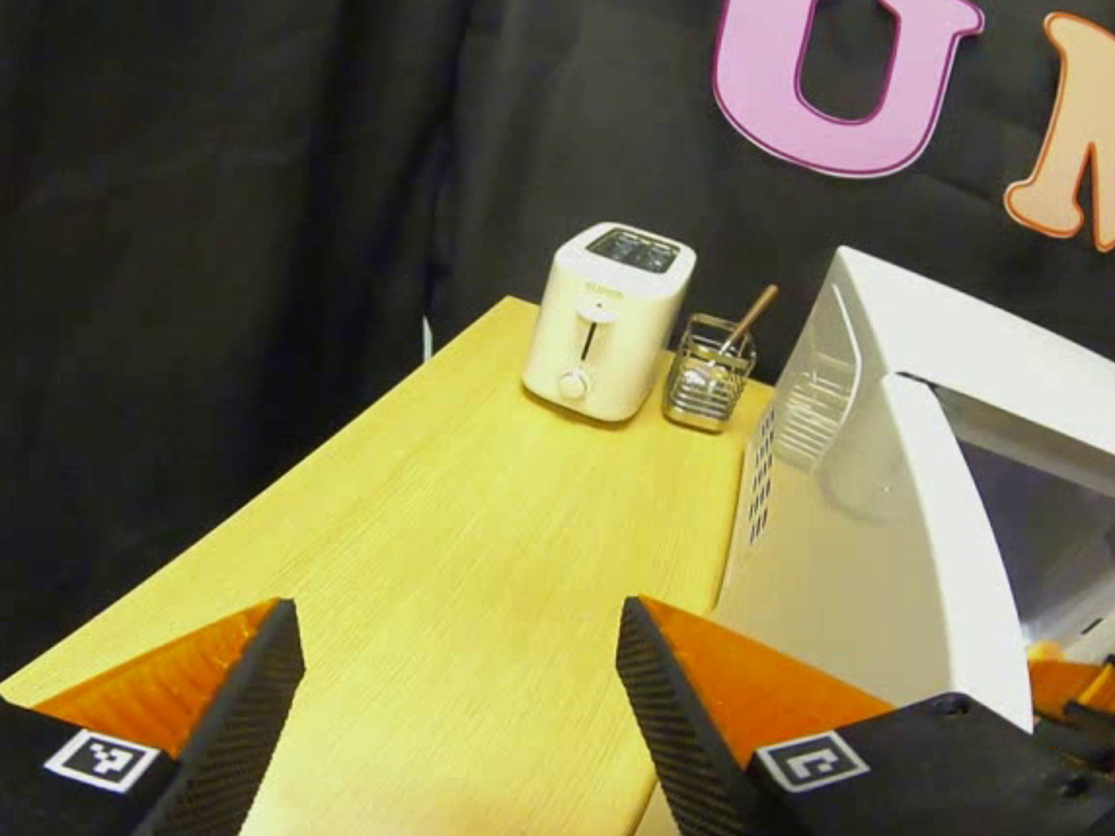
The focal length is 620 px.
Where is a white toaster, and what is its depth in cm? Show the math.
Pixel: (607, 320)
Edges: (542, 300), (665, 341)
Size in the image = √((665 − 542)² + (341 − 300)²) = 130 px
Actual size ≈ 12.1 cm
Distance from the camera = focal length × actual size ÷ size in the image = 620 × 12.1 ÷ 130 = 57.7 cm
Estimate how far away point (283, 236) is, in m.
0.544
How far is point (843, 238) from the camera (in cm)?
63.6
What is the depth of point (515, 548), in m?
0.418
